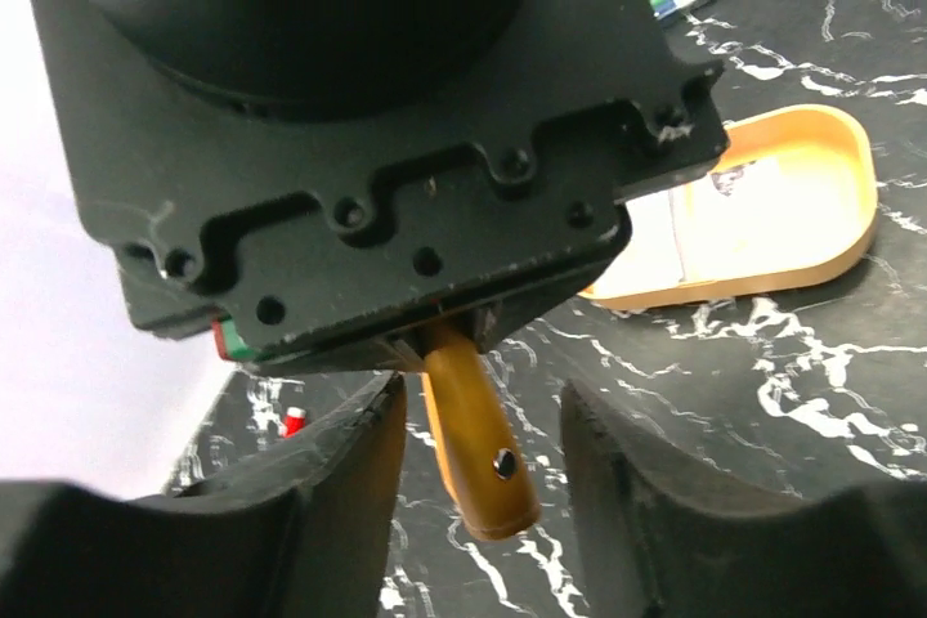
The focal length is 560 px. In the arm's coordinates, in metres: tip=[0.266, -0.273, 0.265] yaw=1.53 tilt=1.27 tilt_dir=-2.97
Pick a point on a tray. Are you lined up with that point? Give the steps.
Tray: pixel (764, 228)
Where the gripper would land, going straight down: (481, 380)
Offset right in the image ≈ 0.052 m
Offset up in the image ≈ 0.133 m
Image right, in the arm's axes = (cos(yaw), sin(yaw)) = (cos(1.53), sin(1.53)) = (0.041, 0.999)
Image up, in the arm's axes = (-sin(yaw), cos(yaw)) = (-0.999, 0.041)
Move = offset right · image right + offset up · image up = 0.052 · (0.041, 0.999) + 0.133 · (-0.999, 0.041) = (-0.131, 0.057) m
Target = tip + move = (0.266, -0.273) + (-0.131, 0.057) = (0.135, -0.216) m
Distance to move = √((-0.131)² + 0.057²) = 0.143 m
Lined up (within 0.02 m)? 0.143 ≥ 0.02, so no
